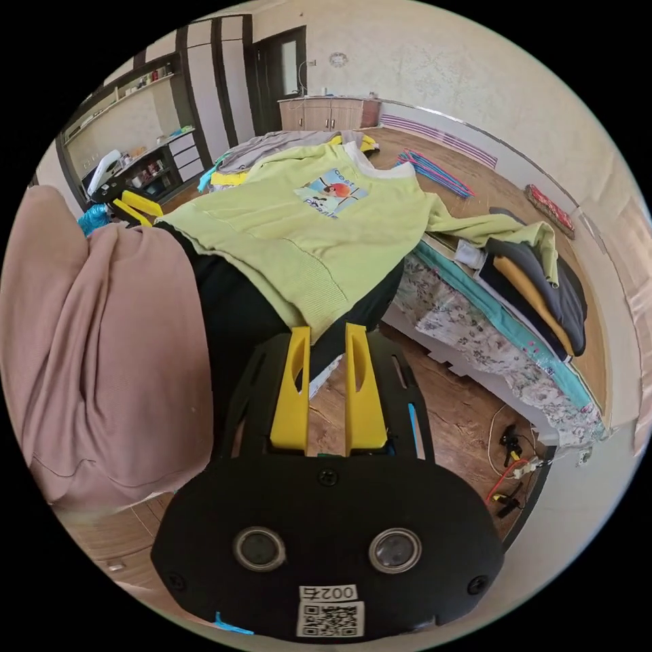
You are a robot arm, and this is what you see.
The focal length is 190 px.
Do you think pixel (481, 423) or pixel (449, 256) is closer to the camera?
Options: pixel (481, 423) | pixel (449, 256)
pixel (449, 256)
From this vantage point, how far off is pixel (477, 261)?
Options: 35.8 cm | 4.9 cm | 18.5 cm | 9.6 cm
35.8 cm
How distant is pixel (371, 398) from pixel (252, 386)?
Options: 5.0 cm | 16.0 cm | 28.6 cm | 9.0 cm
5.0 cm
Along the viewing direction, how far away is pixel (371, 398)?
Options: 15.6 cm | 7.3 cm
7.3 cm
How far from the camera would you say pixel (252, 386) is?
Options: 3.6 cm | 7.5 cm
7.5 cm
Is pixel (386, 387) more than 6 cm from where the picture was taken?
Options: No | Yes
Yes
